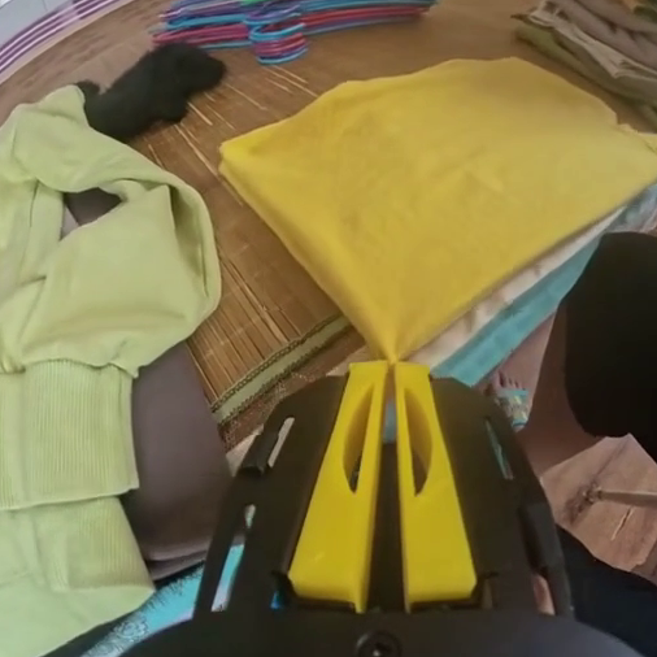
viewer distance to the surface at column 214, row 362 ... 222 mm
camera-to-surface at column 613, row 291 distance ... 242 mm
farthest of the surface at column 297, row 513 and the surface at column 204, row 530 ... The surface at column 204, row 530
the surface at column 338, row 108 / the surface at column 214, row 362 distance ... 249 mm
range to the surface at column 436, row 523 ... 65 mm
